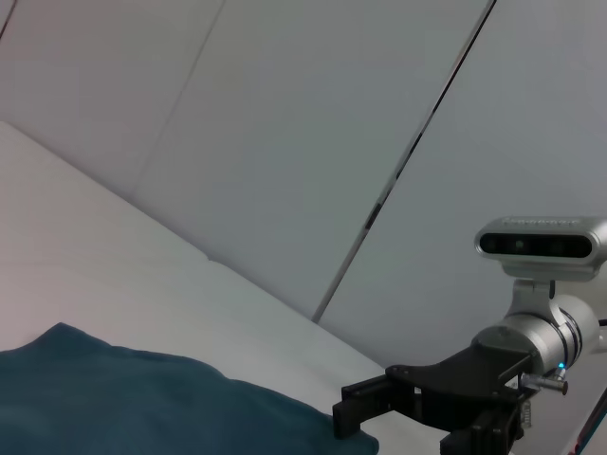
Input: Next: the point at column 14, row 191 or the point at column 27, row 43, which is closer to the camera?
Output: the point at column 14, row 191
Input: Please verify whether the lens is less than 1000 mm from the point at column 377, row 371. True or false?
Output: true
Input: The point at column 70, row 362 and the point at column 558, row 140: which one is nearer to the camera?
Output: the point at column 70, row 362
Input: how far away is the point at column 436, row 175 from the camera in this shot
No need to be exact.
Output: 833 mm
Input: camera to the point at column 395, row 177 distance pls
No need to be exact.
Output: 852 mm
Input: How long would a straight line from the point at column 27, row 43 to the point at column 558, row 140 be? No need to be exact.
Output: 903 mm
